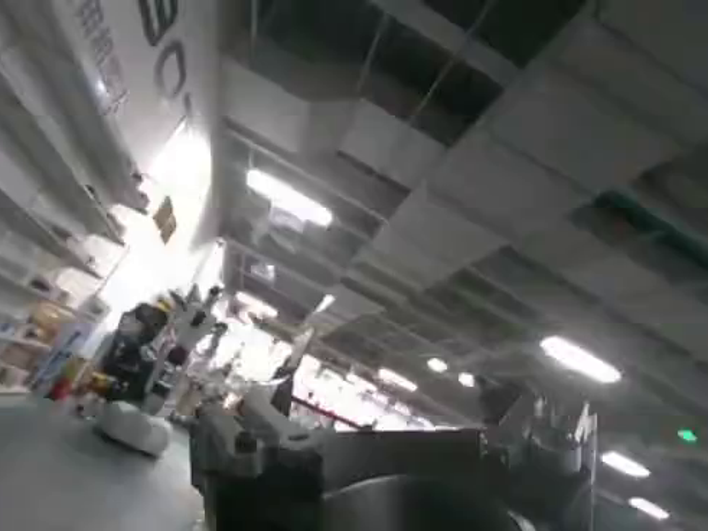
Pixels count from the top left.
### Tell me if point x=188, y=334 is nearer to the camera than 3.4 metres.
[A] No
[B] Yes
A

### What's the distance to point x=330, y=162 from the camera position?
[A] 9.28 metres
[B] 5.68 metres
B

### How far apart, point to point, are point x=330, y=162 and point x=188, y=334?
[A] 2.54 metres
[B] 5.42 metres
A

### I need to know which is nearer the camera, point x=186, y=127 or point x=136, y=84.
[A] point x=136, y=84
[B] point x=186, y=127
A

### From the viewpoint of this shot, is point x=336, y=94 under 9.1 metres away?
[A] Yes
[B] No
A

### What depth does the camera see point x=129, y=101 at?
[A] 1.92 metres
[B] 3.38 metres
B

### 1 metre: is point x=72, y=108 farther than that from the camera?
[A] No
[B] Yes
B

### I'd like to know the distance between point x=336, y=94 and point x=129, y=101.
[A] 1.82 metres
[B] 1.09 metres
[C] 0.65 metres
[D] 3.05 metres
A

